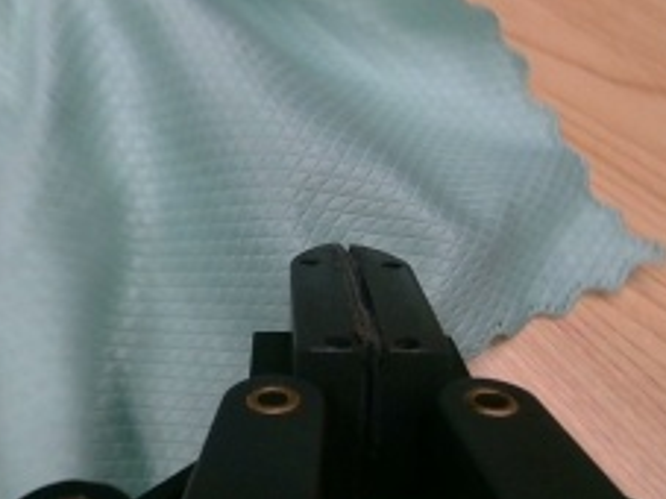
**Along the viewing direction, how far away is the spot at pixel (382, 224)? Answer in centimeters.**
12.5 centimeters.

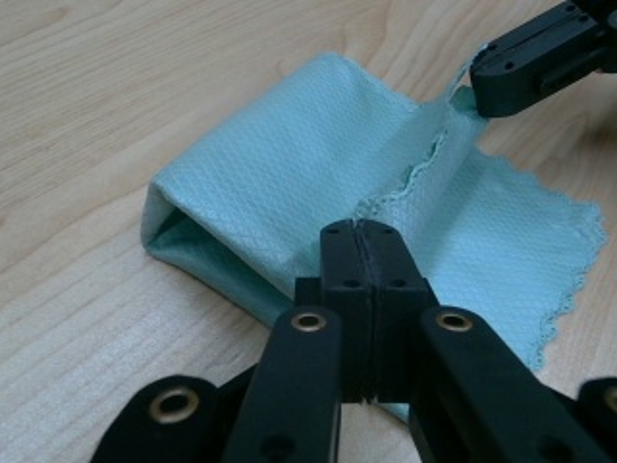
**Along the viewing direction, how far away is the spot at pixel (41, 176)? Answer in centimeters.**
14.8 centimeters.

